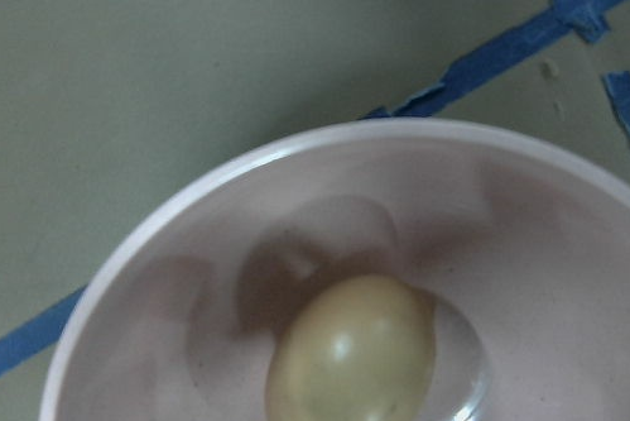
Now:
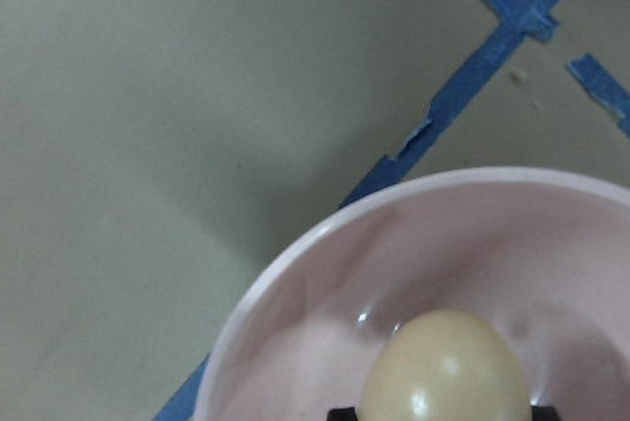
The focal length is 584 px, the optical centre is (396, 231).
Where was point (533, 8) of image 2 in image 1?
[589, 3]
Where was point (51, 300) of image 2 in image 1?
out of view
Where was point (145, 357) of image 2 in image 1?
[38, 248]
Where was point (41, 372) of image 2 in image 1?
out of view
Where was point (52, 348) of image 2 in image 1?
out of view
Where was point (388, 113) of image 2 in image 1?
[400, 62]
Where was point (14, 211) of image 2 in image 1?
out of view
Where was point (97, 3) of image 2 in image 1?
out of view
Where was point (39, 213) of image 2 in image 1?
out of view
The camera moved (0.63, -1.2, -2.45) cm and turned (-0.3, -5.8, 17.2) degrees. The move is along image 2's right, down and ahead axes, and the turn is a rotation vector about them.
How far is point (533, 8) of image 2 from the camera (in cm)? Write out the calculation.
Match in image 1: (589, 3)
Lens distortion: small
With the camera's turn undone = (589, 3) rotated by (0.3, 5.8, -17.2) degrees = (576, -66)
Disparity in y = -66 - 8 = -74 px
Pixels from centre = -66 - 231 = -297 px
Depth = (focal length * move down - pixels from centre * move ahead) / disparity = (584 * (-1.2) - (-297) * (-2.45)) / (-74) = (-700.8 - 727.65) / (-74) = -1428.45 / (-74) = 19.3 cm
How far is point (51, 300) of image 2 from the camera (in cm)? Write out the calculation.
Match in image 1: out of view, so can't triangulate
Depth ~ 21.1 cm
